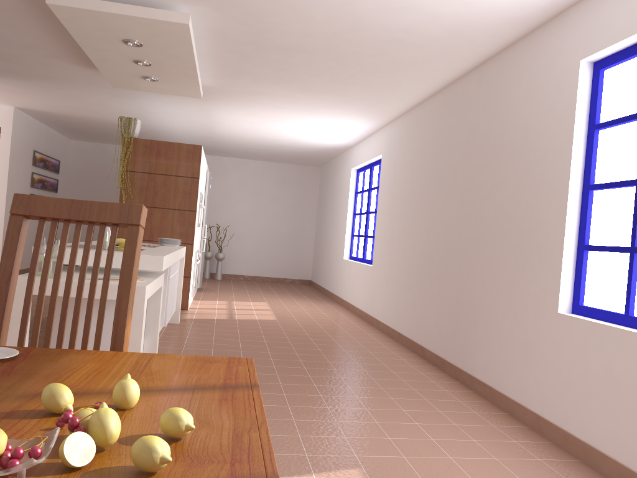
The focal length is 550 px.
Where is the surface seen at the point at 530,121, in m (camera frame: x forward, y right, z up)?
(3.58, 1.38, 0.76)

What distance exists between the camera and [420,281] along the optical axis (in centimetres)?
530

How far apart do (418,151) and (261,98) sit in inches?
72.2

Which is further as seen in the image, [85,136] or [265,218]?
[265,218]

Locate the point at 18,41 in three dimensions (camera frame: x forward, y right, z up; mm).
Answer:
(4835, -2631, 1731)

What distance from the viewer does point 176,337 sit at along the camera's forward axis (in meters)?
5.02

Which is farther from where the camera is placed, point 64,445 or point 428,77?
point 428,77

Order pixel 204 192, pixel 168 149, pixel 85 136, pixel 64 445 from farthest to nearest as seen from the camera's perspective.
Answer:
pixel 85 136 > pixel 204 192 > pixel 168 149 > pixel 64 445

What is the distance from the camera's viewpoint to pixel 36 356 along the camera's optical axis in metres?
1.07

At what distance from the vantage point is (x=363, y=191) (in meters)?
8.23

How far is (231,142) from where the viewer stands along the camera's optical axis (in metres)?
9.37

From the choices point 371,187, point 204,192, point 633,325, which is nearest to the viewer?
point 633,325

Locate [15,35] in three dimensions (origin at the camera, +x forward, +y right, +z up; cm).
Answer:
(467, -256, 172)

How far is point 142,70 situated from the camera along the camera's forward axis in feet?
16.1

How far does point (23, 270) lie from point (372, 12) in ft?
24.7

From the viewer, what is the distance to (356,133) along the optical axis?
25.1 feet

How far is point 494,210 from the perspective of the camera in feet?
13.0

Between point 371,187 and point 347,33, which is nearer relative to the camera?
point 347,33

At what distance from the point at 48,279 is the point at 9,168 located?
5.71m

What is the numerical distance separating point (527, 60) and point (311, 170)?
8126mm

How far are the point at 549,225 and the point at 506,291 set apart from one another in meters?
0.62

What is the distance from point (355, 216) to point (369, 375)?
4.71 meters

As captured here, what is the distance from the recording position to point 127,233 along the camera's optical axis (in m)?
1.38
